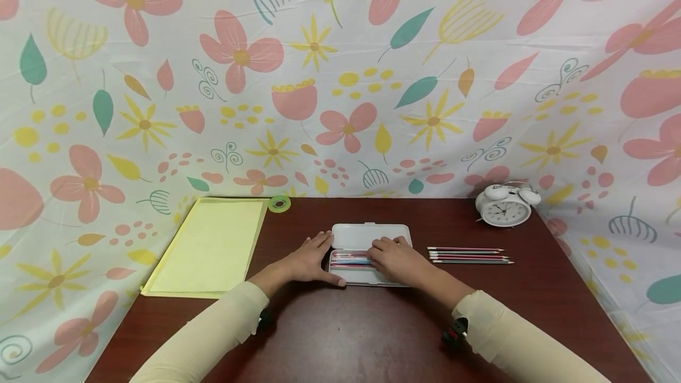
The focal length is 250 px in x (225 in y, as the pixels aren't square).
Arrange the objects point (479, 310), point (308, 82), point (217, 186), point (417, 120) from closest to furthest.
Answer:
point (479, 310) → point (308, 82) → point (417, 120) → point (217, 186)

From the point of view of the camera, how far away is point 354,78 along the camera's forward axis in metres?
0.453

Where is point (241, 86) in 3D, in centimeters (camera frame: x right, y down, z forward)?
(-16.9, -22.0, 47.8)

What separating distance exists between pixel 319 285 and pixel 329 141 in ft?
1.217

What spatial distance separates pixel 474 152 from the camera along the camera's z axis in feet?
1.941

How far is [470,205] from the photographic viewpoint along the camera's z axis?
29.11 inches

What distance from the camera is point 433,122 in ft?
1.708

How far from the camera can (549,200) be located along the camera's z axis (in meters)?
0.659

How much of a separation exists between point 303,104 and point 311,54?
10.7 cm

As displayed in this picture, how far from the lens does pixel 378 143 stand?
22.91 inches

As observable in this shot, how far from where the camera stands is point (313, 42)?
39.2 centimetres

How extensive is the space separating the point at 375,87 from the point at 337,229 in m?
0.391

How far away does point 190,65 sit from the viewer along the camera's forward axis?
47.4 cm

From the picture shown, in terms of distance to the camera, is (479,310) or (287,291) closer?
(479,310)

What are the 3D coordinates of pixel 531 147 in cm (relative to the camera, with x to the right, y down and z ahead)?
(44.4, -11.0, 56.0)

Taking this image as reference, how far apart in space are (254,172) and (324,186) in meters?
0.201

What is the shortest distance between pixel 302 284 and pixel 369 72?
20.02 inches

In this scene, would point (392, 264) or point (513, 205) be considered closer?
point (392, 264)

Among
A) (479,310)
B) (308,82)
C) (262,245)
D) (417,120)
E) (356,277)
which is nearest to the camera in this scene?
(479,310)

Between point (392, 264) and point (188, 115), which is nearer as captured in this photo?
point (392, 264)

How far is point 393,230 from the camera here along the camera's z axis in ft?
2.110

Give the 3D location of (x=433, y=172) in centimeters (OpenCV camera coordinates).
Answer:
(26.2, -5.6, 64.6)

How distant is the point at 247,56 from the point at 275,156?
10.02 inches
